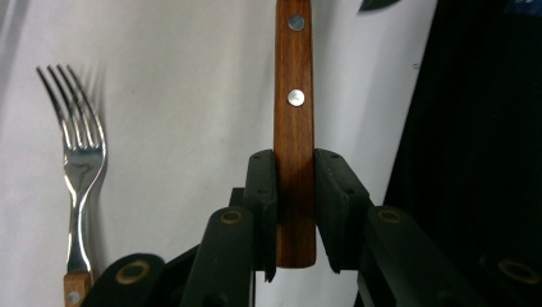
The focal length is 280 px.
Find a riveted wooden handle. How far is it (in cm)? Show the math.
Pixel: (294, 122)
Endpoints: (273, 133), (312, 133)
Size in pixels = 312 - 273 = 39 px
True size ≈ 1.2 cm
Distance from the camera = focal length × true size / size in pixels = 280 × 1.2 / 39 = 8.6 cm
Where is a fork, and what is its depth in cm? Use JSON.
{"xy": [83, 137], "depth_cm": 15.1}
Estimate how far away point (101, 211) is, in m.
0.150
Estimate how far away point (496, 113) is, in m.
0.151
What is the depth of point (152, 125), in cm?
14.9
